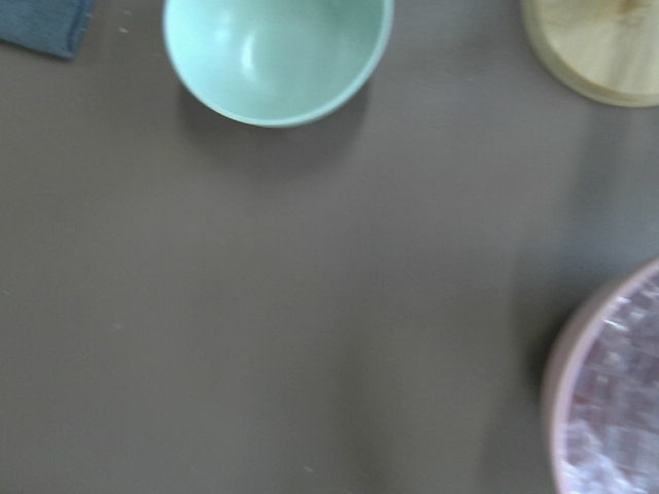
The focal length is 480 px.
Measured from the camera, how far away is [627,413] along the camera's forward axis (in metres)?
0.264

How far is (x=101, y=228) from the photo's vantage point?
35.3 cm

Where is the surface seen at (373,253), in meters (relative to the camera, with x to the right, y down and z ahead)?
(0.030, 0.006, 0.338)

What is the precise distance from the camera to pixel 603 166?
1.070 ft

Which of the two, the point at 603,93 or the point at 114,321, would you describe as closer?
the point at 603,93

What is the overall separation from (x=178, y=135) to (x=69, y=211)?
100 mm

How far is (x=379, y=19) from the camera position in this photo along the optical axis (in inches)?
11.98

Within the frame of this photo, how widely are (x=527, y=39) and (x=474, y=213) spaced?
0.416 ft

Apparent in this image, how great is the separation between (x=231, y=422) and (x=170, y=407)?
1.82 inches

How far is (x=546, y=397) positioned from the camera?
0.901 feet

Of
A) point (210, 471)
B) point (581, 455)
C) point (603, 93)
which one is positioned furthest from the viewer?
point (210, 471)

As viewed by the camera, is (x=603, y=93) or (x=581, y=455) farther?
(x=603, y=93)

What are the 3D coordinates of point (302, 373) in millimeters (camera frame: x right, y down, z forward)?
(-20, 92, 341)

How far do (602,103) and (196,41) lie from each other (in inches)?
11.13

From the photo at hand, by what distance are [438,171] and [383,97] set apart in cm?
6.6

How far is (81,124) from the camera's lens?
356 millimetres

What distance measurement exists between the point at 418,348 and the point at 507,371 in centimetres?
6.2

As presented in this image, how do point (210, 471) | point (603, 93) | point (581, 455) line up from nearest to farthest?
point (581, 455) < point (603, 93) < point (210, 471)

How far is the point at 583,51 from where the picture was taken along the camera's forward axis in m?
0.319

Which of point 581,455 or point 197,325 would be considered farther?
point 197,325

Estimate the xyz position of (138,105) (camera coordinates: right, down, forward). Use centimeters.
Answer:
(-14.2, -10.4, 35.2)

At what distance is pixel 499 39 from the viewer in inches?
13.10

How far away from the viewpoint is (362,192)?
0.339 meters
